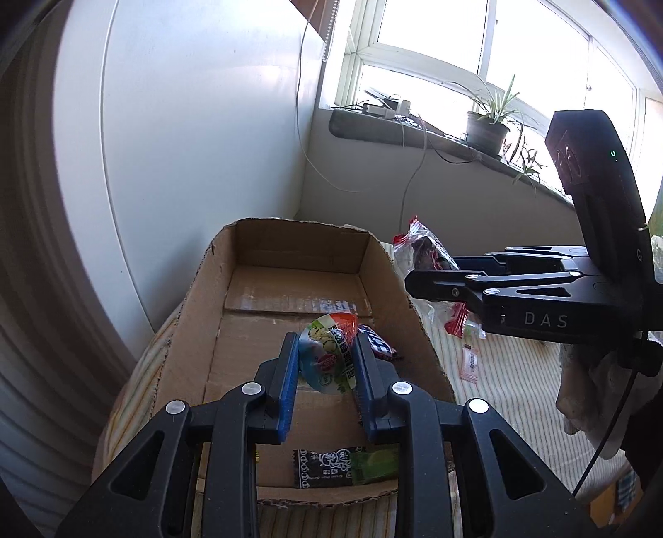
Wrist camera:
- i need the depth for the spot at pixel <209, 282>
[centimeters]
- Approximately 20.4 cm.
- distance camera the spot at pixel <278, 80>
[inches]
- That's 12.4 in.
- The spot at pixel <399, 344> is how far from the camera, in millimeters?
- The spot at pixel <399, 344> sits about 204 mm away.
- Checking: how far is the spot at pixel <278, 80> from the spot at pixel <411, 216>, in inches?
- 20.4 in or so.
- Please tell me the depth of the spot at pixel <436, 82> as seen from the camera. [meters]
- About 0.987 m.
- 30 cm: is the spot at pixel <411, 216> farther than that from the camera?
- Yes
